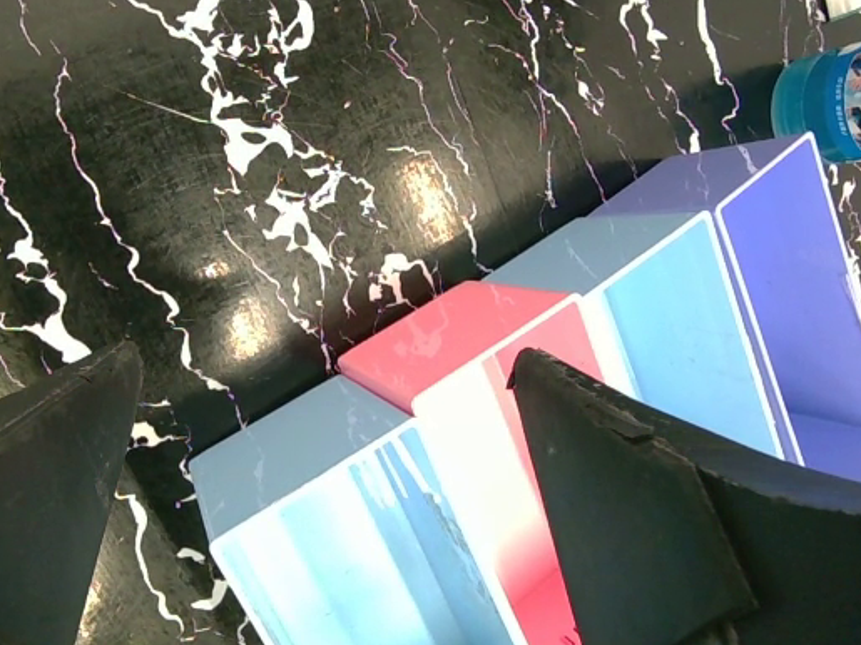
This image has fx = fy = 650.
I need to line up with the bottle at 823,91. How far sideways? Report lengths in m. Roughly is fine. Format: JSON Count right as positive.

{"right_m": 0.26}

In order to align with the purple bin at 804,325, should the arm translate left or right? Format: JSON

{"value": "right"}

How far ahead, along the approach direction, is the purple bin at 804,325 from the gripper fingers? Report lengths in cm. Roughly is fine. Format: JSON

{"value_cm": 11}

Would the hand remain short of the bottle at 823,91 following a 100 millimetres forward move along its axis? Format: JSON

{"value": true}

